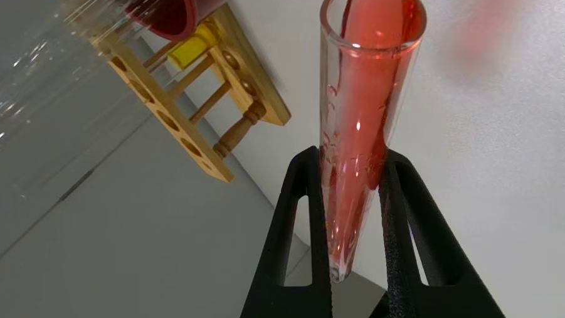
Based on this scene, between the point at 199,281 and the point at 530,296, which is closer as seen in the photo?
the point at 530,296

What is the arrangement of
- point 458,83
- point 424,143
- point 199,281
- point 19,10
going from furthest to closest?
point 199,281, point 19,10, point 424,143, point 458,83

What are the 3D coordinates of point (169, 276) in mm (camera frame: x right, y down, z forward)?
(-168, 177, 616)

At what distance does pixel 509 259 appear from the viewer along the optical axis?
309 millimetres

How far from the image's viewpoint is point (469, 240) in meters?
0.33

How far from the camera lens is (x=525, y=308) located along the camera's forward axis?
0.35 metres

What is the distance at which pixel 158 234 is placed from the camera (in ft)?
1.94

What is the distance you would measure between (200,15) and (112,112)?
394mm

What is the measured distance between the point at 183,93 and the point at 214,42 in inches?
9.38

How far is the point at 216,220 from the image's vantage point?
65.2cm

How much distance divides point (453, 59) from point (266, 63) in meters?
0.17

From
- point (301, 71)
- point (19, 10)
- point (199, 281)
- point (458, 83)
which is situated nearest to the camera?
point (458, 83)

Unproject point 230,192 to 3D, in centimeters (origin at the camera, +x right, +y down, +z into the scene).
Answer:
(-8.2, 5.5, 66.0)

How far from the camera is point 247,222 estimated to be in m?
0.70

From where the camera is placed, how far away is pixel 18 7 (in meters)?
0.42

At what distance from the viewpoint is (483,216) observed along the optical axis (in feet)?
0.95

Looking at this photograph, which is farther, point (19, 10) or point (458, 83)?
point (19, 10)

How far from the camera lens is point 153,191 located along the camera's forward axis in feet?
1.87

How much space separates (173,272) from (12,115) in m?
0.30

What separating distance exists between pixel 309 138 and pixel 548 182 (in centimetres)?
21.9

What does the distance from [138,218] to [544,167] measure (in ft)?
1.63

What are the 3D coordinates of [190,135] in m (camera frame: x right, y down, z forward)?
(-0.070, -0.018, 0.318)

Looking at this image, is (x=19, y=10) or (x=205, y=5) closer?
(x=205, y=5)
